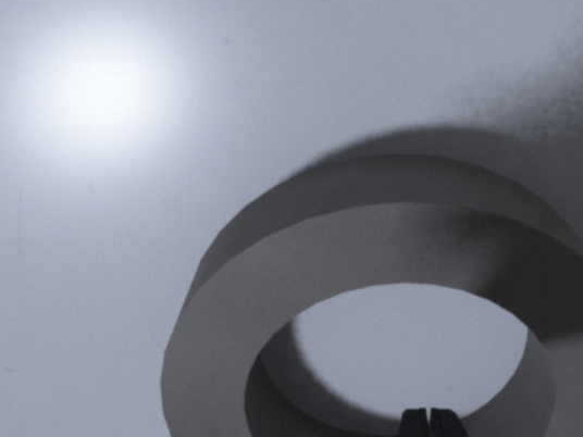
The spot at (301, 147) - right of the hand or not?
No.
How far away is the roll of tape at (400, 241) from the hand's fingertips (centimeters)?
3.8cm.
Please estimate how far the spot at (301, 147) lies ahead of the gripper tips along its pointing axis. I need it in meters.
0.038m.
